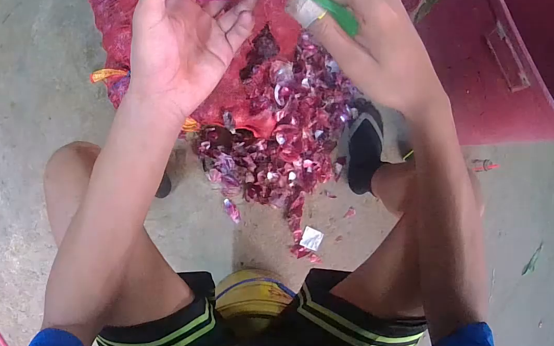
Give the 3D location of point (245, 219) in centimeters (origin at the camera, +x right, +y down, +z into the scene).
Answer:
(-7.8, 12.0, 81.9)

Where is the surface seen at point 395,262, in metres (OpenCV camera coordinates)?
(0.148, 0.103, 0.359)

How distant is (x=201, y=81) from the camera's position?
0.27m

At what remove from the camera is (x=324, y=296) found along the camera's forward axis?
454mm

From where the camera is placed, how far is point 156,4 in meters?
0.21

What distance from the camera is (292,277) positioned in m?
0.83

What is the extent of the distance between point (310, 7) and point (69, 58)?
2.885 ft

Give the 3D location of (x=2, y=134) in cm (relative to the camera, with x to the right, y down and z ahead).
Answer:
(-85.2, -13.1, 73.6)

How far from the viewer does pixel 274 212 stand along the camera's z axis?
81.5 cm

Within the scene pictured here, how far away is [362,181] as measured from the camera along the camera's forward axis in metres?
0.81

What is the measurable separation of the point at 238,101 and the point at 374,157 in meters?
0.36

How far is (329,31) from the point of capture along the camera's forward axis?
0.22 m

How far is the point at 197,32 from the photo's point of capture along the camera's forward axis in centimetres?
26.9

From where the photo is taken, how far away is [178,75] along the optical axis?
24.7 cm

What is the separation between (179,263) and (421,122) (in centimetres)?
73.9
